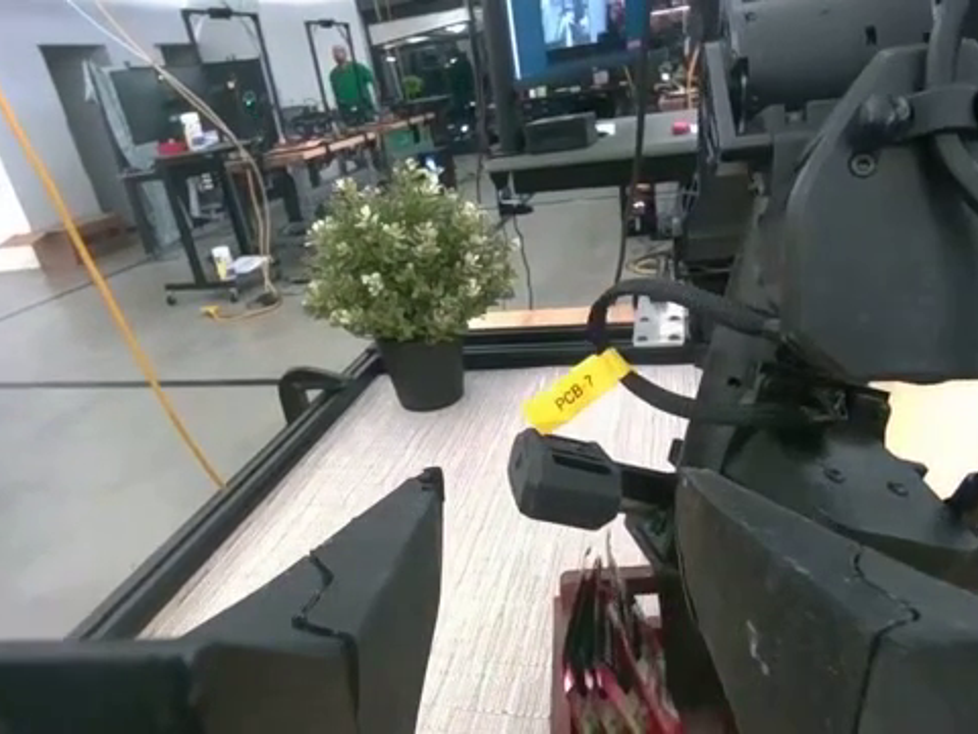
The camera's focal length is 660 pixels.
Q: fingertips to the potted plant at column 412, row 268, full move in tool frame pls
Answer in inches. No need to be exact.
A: left 3 inches, down 2 inches, forward 17 inches
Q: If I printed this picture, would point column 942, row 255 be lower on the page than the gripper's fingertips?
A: no
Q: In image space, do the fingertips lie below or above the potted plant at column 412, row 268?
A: below
